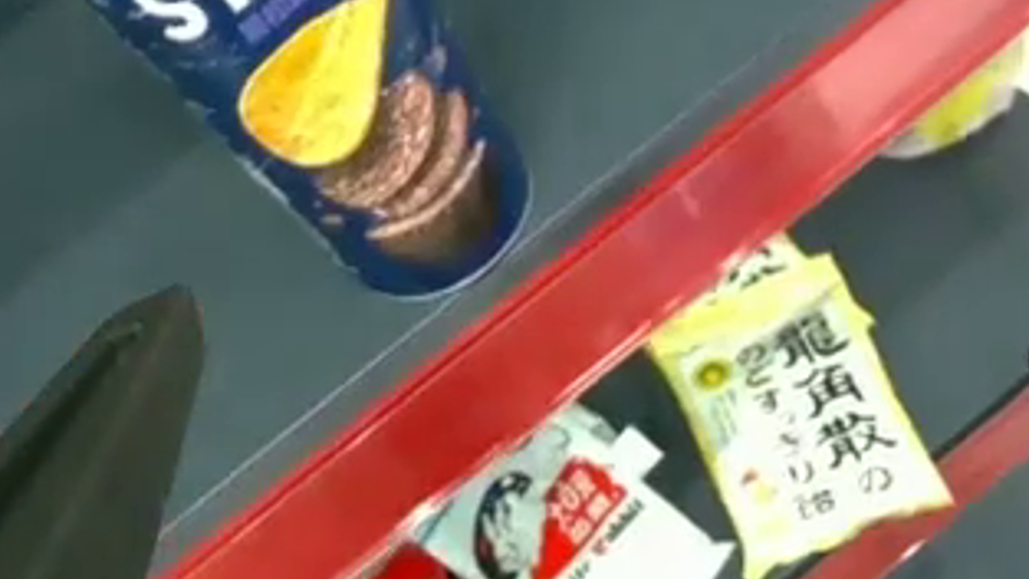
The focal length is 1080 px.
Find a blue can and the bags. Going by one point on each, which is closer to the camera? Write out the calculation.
Blue can: pixel (267, 11), depth ≈ 22.0 cm
Bags: pixel (813, 409), depth ≈ 67.4 cm
Compare the depths: 22.0 < 67.4
Answer: blue can
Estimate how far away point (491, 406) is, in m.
0.320
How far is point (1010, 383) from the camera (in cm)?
67.1
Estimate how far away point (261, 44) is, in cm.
22.5
